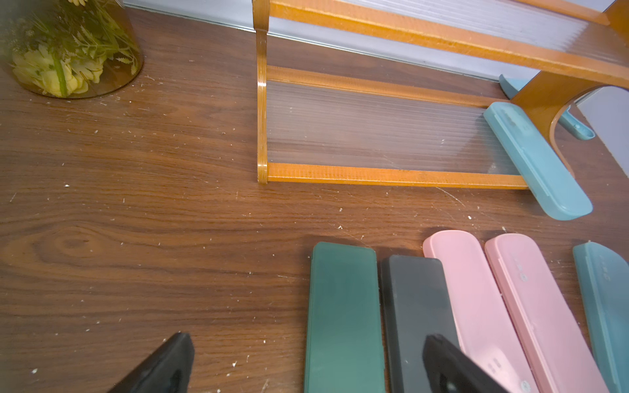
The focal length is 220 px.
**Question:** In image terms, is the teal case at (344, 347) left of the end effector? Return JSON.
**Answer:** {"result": false}

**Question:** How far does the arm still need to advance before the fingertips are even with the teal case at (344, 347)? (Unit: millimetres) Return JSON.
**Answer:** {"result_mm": 65}

